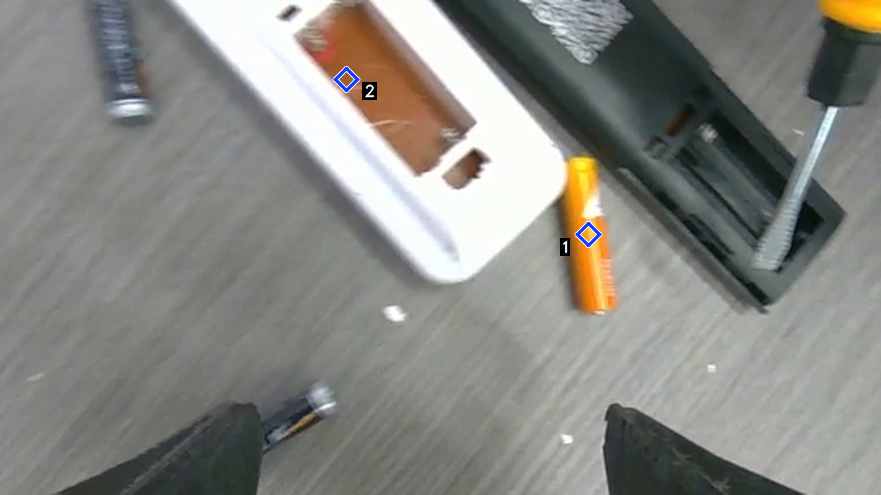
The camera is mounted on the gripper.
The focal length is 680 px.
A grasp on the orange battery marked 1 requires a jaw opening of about 11 millimetres.
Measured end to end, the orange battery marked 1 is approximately 43 millimetres.
